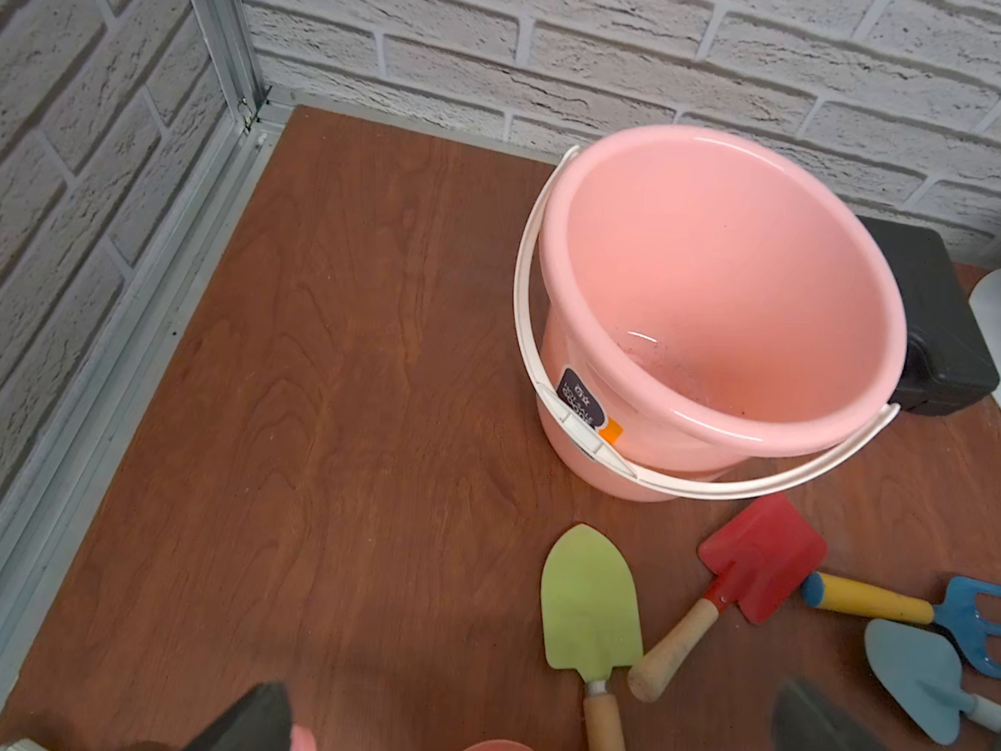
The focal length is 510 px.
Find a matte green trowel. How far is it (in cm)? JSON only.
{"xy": [587, 585], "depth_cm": 38.1}
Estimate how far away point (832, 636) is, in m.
0.398
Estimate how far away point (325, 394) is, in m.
0.408
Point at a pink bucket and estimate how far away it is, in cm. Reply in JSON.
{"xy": [722, 350], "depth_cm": 42.5}
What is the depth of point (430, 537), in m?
0.378
